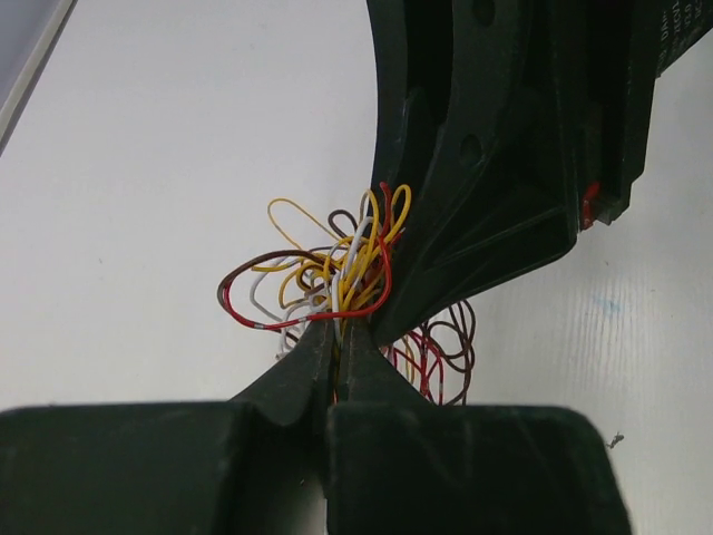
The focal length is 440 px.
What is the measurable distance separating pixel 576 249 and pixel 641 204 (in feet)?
0.185

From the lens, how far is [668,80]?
0.334 meters

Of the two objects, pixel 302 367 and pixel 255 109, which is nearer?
pixel 302 367

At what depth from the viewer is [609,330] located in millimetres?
286

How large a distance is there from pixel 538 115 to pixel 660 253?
0.769ft

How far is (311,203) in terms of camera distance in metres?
0.374

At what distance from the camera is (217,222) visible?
390mm

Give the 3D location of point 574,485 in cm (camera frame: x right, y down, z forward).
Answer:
(1.5, 1.5, 3.0)

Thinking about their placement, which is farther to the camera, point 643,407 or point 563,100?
point 643,407

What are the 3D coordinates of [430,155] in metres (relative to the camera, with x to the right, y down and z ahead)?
(0.024, -0.040, 0.149)

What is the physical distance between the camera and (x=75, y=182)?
1.477 feet

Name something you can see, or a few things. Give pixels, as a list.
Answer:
- cables (335,262)

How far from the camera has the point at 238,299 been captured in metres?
0.359

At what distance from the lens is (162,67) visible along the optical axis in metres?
0.479

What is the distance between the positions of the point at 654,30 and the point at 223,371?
0.325 m

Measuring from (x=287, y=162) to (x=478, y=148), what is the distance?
0.980ft

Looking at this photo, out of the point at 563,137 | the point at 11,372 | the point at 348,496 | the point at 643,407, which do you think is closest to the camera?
the point at 348,496

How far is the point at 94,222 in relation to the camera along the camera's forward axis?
0.425 meters
